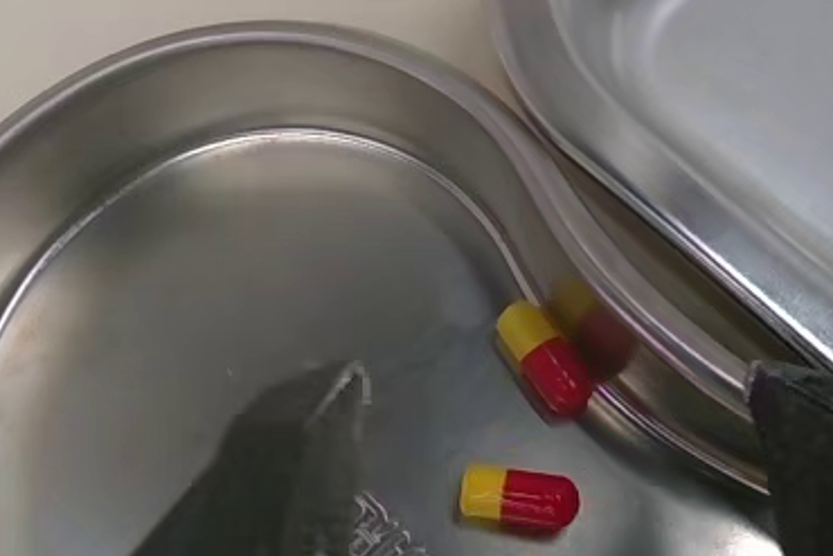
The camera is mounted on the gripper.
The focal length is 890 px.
Operator: Can u tell how long the red-yellow capsule at (536,503) is
Reply in plain English.
Robot: It's about 0.017 meters long.
Operator: Which object has the greater depth, the tray at (237,205) or the red-yellow capsule at (536,503)? Reply in plain English.
Robot: The tray is deeper.
